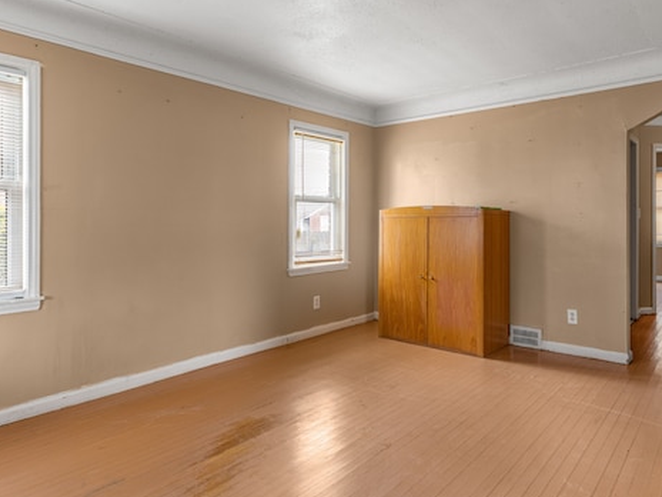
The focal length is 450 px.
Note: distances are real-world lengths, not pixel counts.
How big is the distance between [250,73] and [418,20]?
69.0 inches

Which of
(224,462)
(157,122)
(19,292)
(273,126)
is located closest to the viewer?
(224,462)

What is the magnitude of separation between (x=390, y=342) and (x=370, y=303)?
1027mm

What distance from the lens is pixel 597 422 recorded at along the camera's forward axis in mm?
2686

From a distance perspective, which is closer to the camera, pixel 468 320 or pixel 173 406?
pixel 173 406

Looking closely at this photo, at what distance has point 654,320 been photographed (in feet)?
17.4

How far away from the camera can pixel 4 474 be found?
2.45 m

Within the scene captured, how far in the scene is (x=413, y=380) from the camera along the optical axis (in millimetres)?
3533

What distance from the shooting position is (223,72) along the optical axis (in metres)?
3.99

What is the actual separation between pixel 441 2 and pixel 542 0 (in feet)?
2.08

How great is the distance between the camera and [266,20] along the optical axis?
3.12 metres

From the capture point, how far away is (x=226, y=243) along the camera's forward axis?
4115 millimetres

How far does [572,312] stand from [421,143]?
2455mm

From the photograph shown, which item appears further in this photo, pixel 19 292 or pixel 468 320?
pixel 468 320

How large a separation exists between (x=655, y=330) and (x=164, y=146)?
17.9ft

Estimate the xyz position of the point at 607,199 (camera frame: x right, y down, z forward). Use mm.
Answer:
(2508, -447, 3810)

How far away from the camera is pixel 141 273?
11.8 feet

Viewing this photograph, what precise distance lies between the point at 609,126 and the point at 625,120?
129 millimetres

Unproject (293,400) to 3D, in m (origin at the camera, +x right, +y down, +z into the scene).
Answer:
(-0.25, 1.07, 3.22)

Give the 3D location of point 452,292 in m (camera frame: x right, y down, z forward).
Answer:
(1.19, 0.42, 4.24)

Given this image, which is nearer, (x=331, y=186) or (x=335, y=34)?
(x=335, y=34)

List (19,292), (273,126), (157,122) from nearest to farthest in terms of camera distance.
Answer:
(19,292) → (157,122) → (273,126)

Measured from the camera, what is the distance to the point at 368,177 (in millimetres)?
5539
